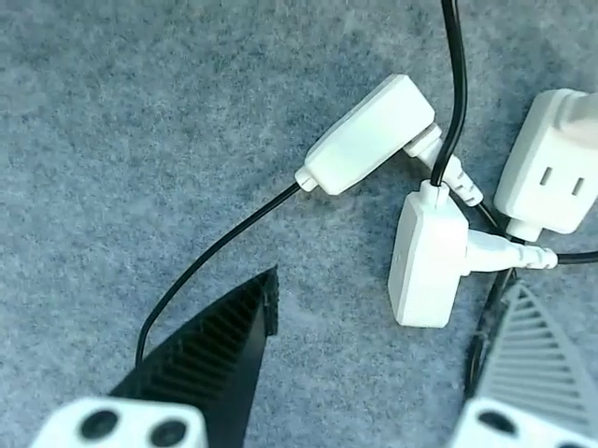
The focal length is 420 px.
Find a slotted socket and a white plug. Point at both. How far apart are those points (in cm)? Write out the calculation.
Slotted socket: at (551, 162), depth ≈ 15.7 cm
White plug: at (370, 135), depth ≈ 15.6 cm
Difference across the image ≈ 6.8 cm
Depth difference = 15.7 − 15.6 = 0.1 cm
Straight-line distance = √(difference across the image² + depth difference²) = √(6.8² + 0.1²) = 6.8 cm
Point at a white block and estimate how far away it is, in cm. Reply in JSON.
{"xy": [428, 257], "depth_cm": 15.8}
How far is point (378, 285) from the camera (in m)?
0.20
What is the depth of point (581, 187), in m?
0.16
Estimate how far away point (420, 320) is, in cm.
16.9
